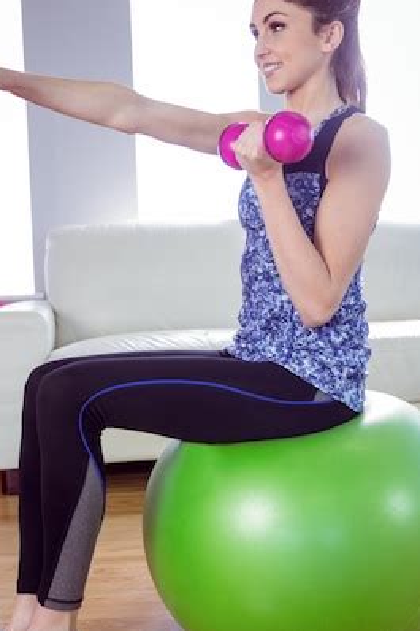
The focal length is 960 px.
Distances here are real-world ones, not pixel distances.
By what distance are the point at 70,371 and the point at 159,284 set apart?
1.96m

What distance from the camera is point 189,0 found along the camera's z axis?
3.85 meters

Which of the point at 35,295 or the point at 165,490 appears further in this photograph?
the point at 35,295

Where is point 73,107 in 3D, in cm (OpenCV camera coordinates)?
(-24, -37, 168)

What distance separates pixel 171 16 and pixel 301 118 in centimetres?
275

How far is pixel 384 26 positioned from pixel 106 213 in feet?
4.45

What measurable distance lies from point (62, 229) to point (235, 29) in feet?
3.59

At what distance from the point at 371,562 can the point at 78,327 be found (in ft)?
6.86

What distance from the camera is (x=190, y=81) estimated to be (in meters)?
3.90

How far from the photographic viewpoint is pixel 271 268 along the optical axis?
1.61m

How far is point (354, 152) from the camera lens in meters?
1.54

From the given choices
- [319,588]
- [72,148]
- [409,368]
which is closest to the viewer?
[319,588]

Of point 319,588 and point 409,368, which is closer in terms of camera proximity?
point 319,588

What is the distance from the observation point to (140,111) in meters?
1.75

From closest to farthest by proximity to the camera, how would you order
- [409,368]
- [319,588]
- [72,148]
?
1. [319,588]
2. [409,368]
3. [72,148]

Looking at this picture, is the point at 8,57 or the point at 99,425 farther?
the point at 8,57

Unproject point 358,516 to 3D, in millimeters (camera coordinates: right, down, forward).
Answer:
(237, 319, 1531)

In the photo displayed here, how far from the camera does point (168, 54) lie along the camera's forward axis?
388 centimetres

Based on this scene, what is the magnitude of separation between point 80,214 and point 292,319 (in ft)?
7.89

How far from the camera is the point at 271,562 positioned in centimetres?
152

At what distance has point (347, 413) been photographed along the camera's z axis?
1611 mm

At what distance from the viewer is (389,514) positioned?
5.07ft

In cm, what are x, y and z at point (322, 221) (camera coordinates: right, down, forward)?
(17, -15, 150)
